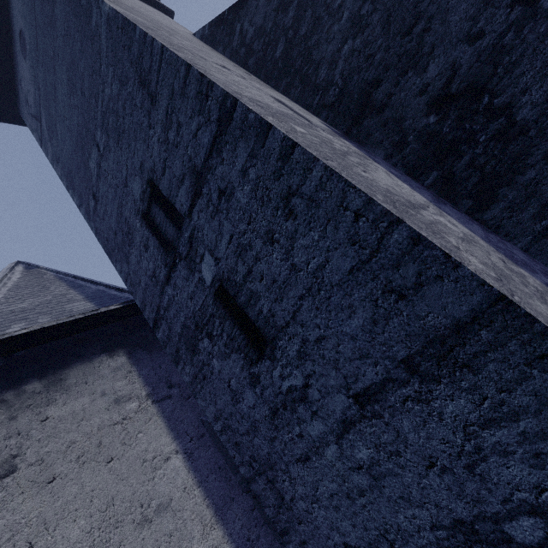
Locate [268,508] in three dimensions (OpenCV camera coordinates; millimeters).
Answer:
(-63, 2641, 3090)

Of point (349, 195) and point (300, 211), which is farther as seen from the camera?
point (300, 211)

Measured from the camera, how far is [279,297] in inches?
92.8

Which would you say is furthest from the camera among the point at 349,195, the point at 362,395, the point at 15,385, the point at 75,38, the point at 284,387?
the point at 75,38

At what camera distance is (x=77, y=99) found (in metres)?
4.32

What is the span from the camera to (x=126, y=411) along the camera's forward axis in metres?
3.94

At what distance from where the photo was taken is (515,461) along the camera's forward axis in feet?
4.85

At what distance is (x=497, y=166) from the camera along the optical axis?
3111 mm

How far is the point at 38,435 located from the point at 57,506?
84 centimetres

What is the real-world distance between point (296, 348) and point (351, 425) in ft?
2.33

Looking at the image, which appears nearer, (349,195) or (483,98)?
(349,195)

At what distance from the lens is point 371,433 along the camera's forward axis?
2.03 metres

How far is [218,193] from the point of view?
2.60m

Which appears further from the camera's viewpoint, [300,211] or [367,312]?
[300,211]

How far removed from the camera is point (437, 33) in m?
3.22

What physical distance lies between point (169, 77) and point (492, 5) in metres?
3.46

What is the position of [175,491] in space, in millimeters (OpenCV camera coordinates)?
(-1282, 2826, 3553)

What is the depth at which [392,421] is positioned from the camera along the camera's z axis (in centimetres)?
190

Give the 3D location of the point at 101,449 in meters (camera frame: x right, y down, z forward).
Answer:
(-2.22, 2.26, 3.53)

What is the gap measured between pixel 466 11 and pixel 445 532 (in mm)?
4851

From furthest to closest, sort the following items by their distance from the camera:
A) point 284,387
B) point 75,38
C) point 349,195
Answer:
point 75,38 → point 284,387 → point 349,195

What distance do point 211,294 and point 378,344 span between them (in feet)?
5.93

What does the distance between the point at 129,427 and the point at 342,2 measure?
21.7 feet
